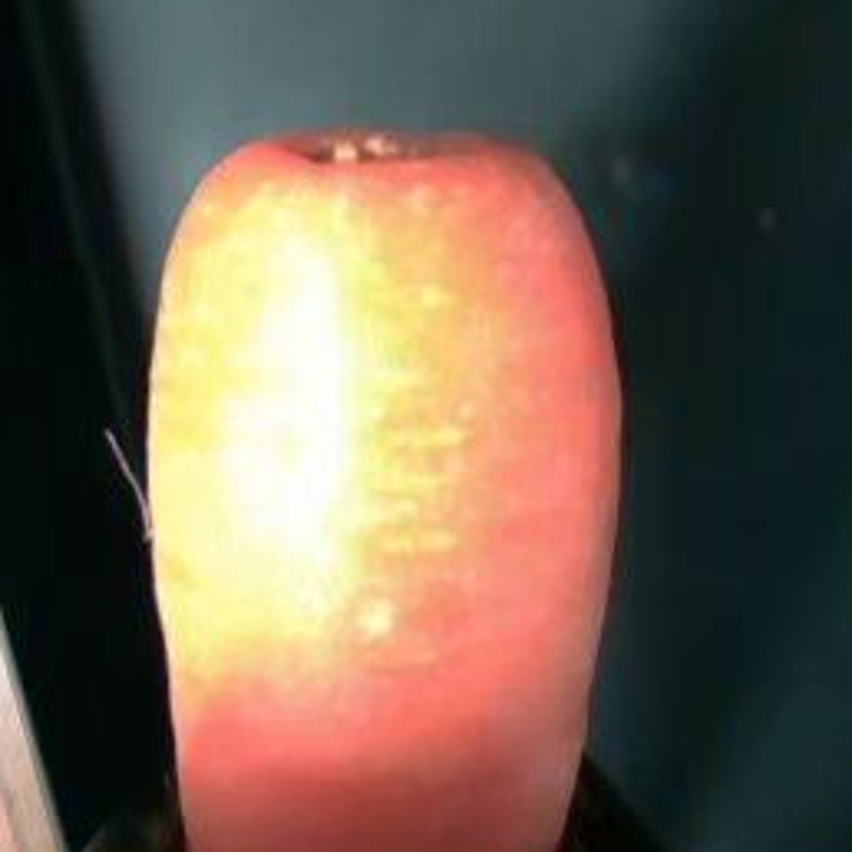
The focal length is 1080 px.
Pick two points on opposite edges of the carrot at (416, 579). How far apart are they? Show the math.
True size: about 3.4 cm
Edges: (156, 579), (609, 579)
Apparent size = 609 - 156 = 453 px
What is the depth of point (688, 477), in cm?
16.9
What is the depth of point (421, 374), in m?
0.072
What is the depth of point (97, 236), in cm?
16.0
